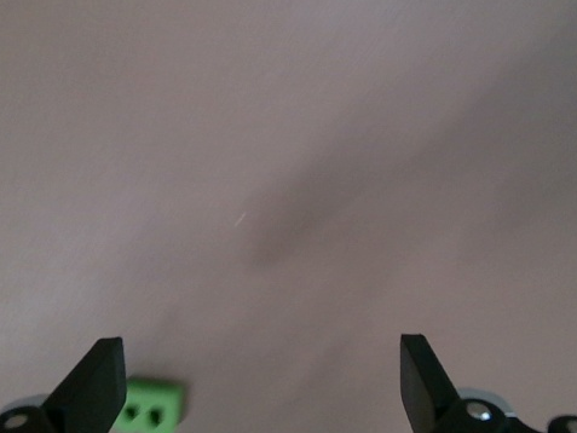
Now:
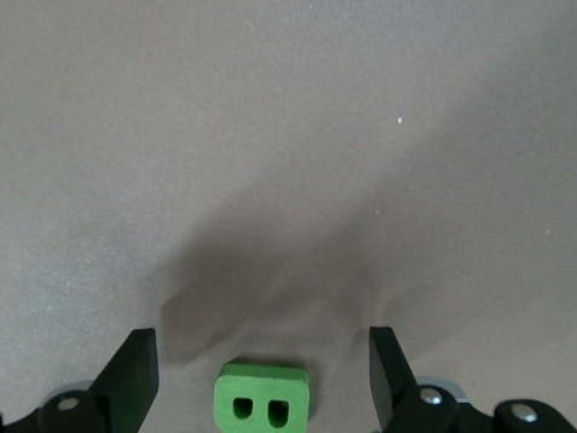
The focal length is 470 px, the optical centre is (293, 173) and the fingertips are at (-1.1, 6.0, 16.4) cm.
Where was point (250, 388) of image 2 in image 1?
[135, 399]
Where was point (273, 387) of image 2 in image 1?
[153, 398]
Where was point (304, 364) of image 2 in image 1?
[177, 382]
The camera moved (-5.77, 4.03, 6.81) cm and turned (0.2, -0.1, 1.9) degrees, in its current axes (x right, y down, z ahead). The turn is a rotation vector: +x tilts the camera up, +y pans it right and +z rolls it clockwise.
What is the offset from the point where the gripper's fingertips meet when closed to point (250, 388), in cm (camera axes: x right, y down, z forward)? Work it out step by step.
In image 1: (135, 399)
Lens distortion: small
With the camera's turn undone = (135, 399) rotated by (-0.2, 0.1, -1.9) degrees = (143, 406)
Shift in x = 143 - 250 = -107 px
Pixels from centre = 143 - 293 = -150 px
Depth = (focal length * move right - pixels from centre * move ahead) / shift = (470 * (-5.77) - (-150) * 6.81) / (-107) = (-2711.9 - (-1021.5)) / (-107) = -1690.4 / (-107) = 15.8 cm
Right of the camera = (x - centre x) * depth / focal length = (250 - 293) * 15.8 / 470 = -1.4 cm
Down from the camera = (y - centre y) * depth / focal length = (388 - 173) * 15.8 / 470 = 7.2 cm
From the fingertips = (right, down, depth) - fingertips = (-1.4, 7.2, 15.8) - (-1.1, 6.0, 16.4) = (-0.3, 1.2, -0.6) cm
Would closing now pinch that exact spot? maybe
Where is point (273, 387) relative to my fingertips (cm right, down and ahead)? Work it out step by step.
In image 1: (153, 398)
Lens distortion: small
With the camera's turn undone = (153, 398) rotated by (-0.2, 0.1, -1.9) degrees = (161, 404)
Shift in x = 161 - 273 = -112 px
Pixels from centre = 161 - 293 = -132 px
Depth = (focal length * move right - pixels from centre * move ahead) / shift = (470 * (-5.77) - (-132) * 6.81) / (-112) = (-2711.9 - (-898.92)) / (-112) = -1812.98 / (-112) = 16.2 cm
Right of the camera = (x - centre x) * depth / focal length = (273 - 293) * 16.2 / 470 = -0.7 cm
Down from the camera = (y - centre y) * depth / focal length = (387 - 173) * 16.2 / 470 = 7.4 cm
From the fingertips = (right, down, depth) - fingertips = (-0.7, 7.4, 16.2) - (-1.1, 6.0, 16.4) = (0.4, 1.4, -0.2) cm
Would closing now pinch that exact spot? maybe
